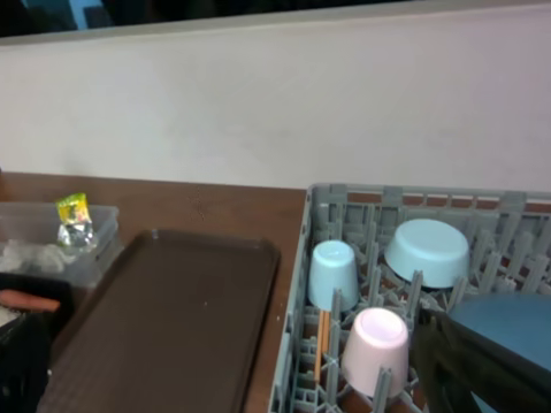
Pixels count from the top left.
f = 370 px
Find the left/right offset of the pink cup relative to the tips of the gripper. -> It comes to 0.165 m to the right.
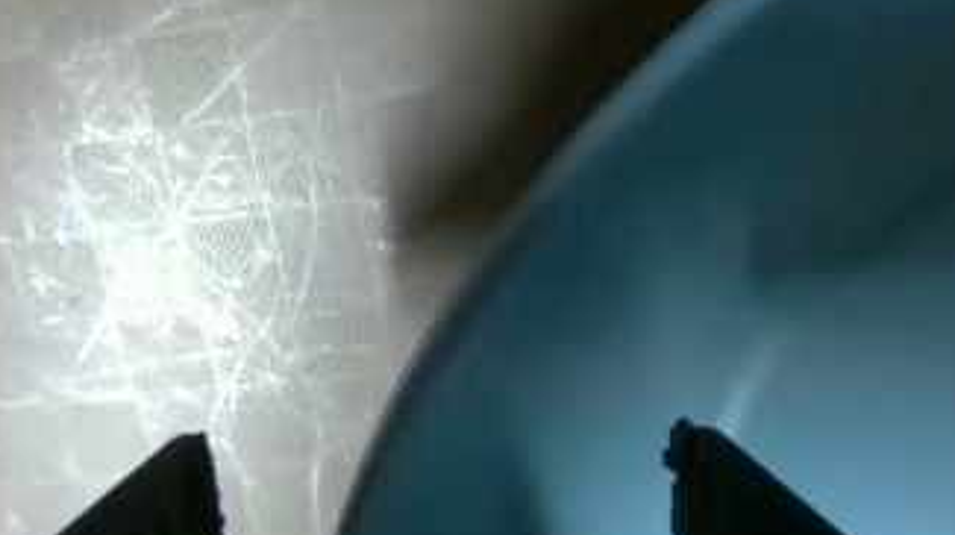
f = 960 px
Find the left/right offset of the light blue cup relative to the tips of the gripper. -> It comes to 0.054 m to the right.
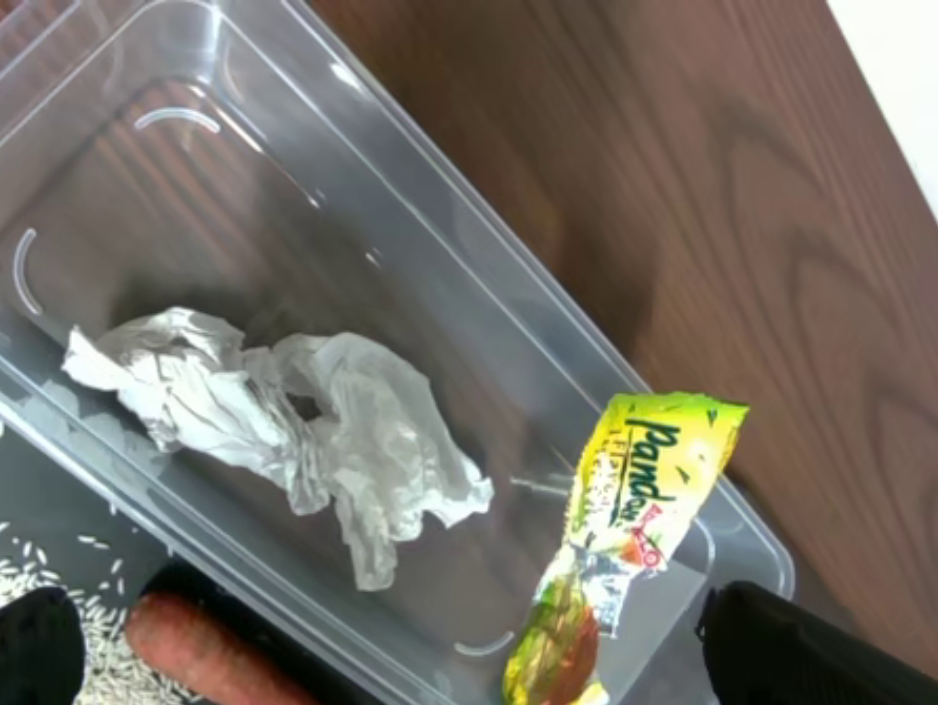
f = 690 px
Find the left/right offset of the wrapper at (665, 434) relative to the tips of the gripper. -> It comes to 0.094 m to the right.
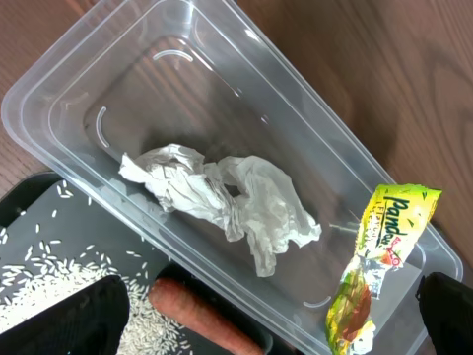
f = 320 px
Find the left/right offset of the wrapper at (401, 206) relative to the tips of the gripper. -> It comes to 0.094 m to the right.
